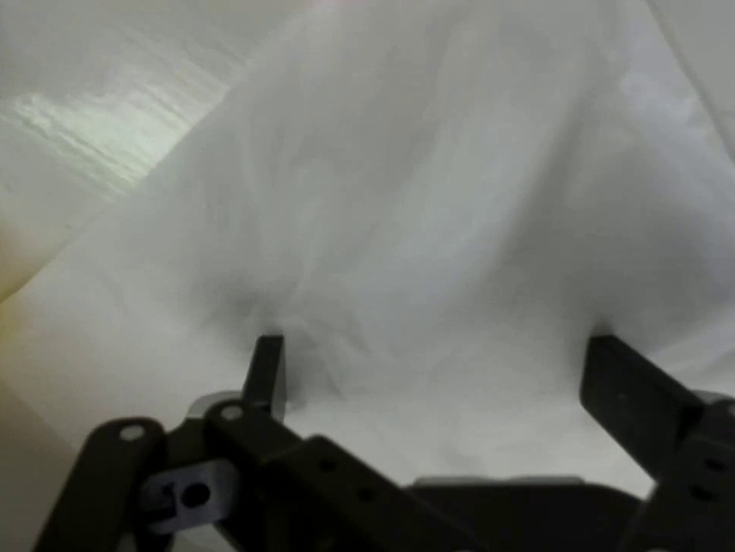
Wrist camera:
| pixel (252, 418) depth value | 112 mm. |
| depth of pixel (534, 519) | 89 mm. |
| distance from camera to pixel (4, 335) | 161 mm. |
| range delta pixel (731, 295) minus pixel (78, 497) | 66 mm. |
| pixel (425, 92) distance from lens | 133 mm. |
